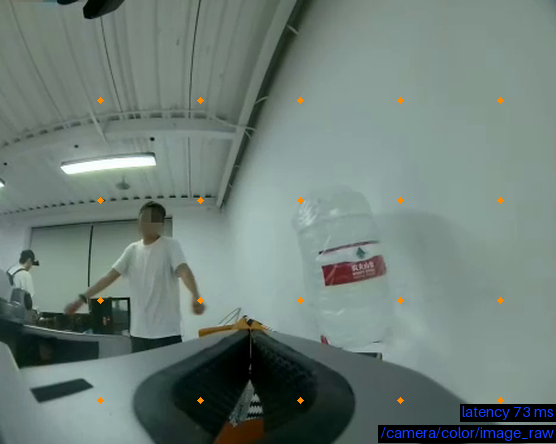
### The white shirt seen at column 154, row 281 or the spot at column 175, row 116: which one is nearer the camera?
white shirt seen at column 154, row 281

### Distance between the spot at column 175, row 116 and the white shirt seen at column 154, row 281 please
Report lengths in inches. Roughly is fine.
68

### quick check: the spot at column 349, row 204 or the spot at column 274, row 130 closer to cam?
spot at column 349, row 204

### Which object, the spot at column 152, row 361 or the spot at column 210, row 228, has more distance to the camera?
spot at column 210, row 228

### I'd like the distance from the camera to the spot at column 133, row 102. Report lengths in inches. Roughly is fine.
51

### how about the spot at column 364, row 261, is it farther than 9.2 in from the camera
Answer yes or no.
yes

